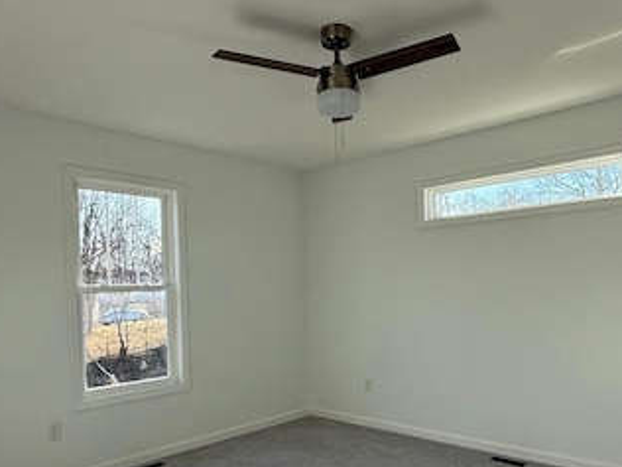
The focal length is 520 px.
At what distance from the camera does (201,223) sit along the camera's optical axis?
464 centimetres

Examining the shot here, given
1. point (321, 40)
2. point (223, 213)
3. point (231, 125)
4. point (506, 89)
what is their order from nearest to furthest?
point (321, 40)
point (506, 89)
point (231, 125)
point (223, 213)

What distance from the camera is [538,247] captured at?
377 centimetres

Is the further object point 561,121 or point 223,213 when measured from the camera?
point 223,213

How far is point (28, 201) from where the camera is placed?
372 centimetres

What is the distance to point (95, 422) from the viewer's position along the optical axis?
3.80 metres

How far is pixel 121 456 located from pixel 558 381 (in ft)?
10.9

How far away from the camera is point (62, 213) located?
3.85 m

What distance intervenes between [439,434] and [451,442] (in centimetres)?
13

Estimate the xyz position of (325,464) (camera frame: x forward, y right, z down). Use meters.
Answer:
(3.73, 0.12, 1.75)

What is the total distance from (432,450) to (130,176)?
3208mm

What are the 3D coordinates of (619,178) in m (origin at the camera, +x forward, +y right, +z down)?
(3.48, 2.11, -0.36)

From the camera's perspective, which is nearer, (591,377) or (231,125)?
(591,377)

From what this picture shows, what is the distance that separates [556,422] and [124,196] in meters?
3.71

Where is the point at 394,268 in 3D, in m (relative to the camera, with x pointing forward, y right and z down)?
(4.68, 0.78, 0.35)

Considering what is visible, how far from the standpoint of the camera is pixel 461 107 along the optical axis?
369cm

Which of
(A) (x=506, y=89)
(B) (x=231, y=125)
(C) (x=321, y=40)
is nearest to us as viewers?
(C) (x=321, y=40)

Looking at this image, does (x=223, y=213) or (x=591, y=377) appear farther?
(x=223, y=213)

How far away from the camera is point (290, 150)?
4.77 m

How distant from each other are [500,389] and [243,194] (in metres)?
2.85

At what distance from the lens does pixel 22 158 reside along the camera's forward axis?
372 cm

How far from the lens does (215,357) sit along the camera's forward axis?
4.59 meters

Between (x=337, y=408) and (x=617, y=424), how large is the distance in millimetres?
2595
